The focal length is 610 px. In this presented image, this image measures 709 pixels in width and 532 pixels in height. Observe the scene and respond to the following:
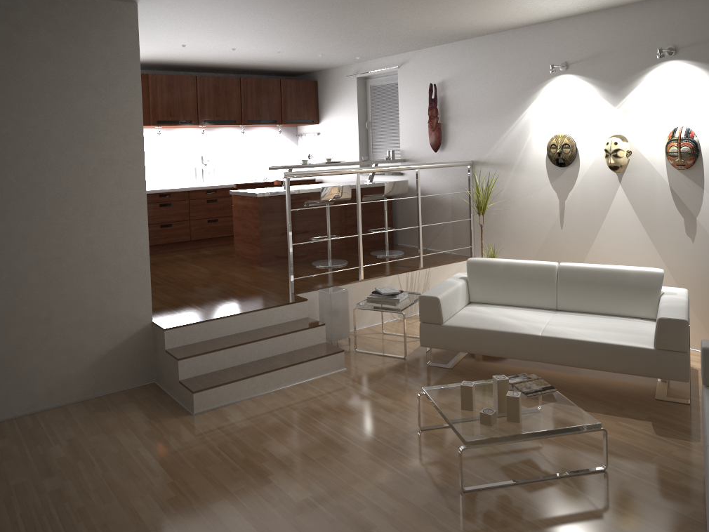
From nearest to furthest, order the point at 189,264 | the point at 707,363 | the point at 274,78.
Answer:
the point at 707,363, the point at 189,264, the point at 274,78

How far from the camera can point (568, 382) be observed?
448cm

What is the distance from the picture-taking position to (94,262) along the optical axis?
14.4ft

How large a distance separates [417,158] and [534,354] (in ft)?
11.4

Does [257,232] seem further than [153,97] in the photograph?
No

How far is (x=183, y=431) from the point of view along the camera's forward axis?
13.0 feet

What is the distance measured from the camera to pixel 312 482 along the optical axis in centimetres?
334

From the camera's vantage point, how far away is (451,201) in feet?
22.5

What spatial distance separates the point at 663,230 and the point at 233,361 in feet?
11.6

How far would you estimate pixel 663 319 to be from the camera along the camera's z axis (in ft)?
12.8

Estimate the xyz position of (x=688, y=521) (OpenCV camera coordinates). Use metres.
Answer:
(1.47, 1.11, 2.92)

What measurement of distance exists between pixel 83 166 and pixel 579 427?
350 cm

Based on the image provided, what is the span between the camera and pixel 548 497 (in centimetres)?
314

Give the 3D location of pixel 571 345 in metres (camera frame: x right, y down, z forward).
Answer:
(1.43, 0.51, 4.20)

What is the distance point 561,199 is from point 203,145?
4969mm

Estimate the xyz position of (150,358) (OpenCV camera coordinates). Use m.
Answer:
(-1.52, 0.67, 4.73)

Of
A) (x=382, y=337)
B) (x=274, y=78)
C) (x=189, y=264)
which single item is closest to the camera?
(x=382, y=337)

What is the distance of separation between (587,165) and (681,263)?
112 centimetres

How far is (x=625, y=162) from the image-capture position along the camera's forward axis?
5.10 m

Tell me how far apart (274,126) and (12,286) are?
5509 millimetres

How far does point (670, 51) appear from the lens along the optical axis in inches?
183

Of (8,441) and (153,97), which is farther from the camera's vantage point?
(153,97)
